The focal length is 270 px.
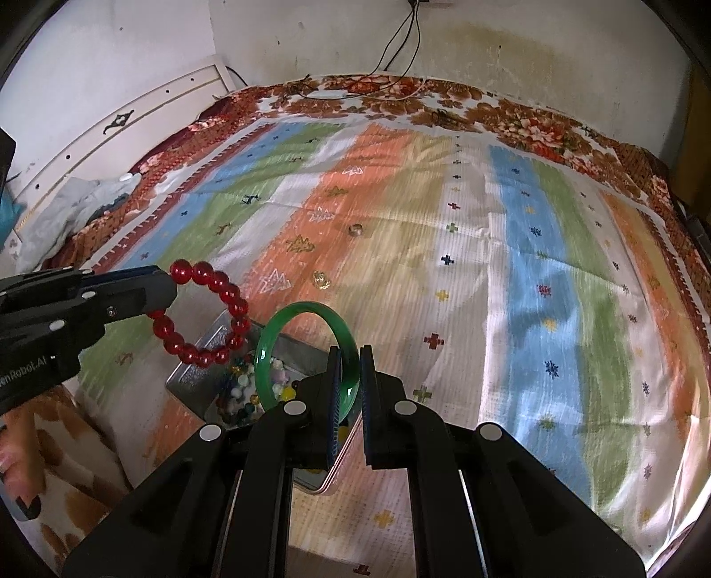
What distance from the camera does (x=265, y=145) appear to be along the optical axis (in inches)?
23.28

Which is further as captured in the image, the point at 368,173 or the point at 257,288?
the point at 368,173

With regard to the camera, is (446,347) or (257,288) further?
(257,288)

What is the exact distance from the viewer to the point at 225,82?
0.89 m

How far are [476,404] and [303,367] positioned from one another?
0.16 m

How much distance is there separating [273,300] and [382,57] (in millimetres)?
1011

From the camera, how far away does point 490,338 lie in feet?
0.83

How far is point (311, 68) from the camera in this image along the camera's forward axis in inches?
33.32

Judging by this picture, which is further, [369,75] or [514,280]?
[369,75]

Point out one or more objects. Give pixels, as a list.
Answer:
- green bangle [301,307]
- red bead bracelet [205,311]
- open metal tin [197,372]

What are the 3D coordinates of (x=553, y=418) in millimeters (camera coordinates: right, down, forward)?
(195, 124, 194)

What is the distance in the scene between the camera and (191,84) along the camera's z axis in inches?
29.75

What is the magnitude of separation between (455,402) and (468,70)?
1.05 metres

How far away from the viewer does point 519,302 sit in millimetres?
281

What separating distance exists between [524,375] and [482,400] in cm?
5.7

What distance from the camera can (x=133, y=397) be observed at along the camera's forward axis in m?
0.21

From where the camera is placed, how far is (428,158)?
499 mm

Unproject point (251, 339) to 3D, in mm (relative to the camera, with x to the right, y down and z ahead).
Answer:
(-94, 44, 234)
